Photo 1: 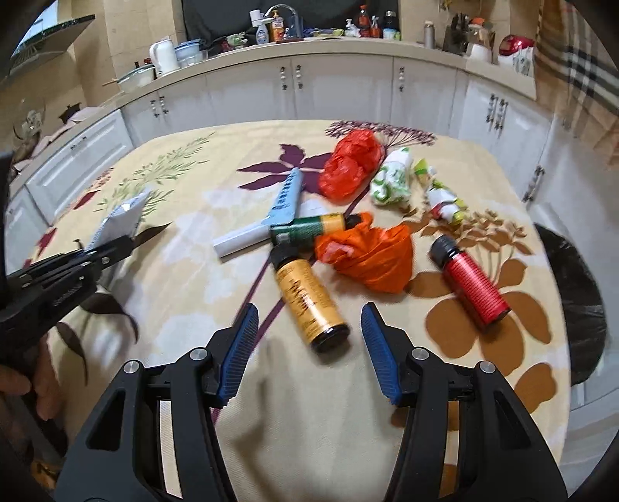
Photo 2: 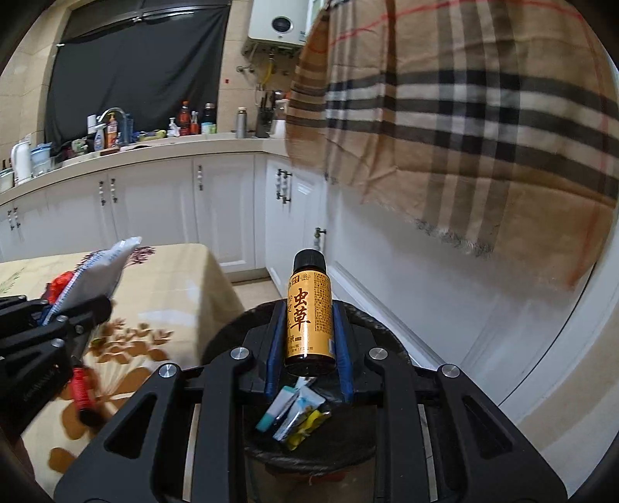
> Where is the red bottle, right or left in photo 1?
Right.
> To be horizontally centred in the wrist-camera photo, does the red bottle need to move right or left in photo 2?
Right.
